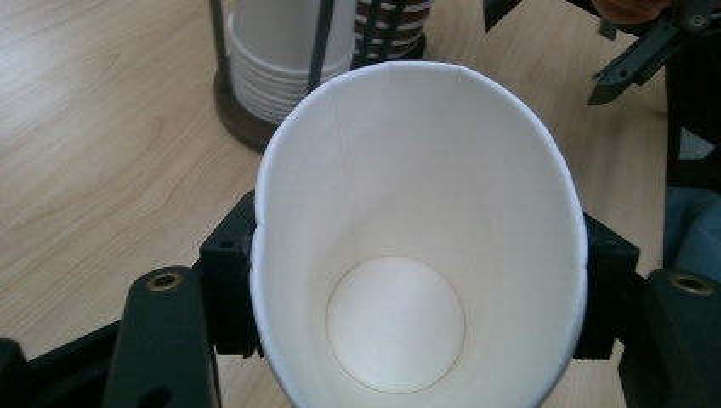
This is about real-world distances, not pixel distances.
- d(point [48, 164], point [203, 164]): 8.2 cm
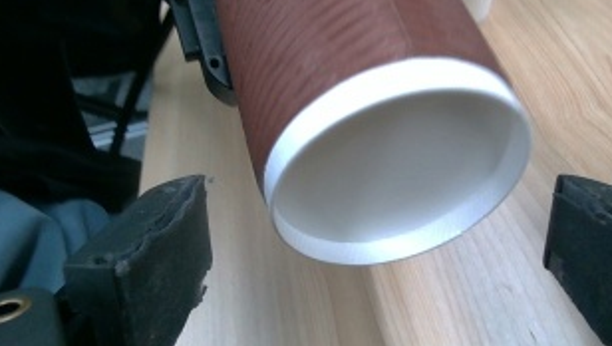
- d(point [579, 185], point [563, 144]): 20.9 cm
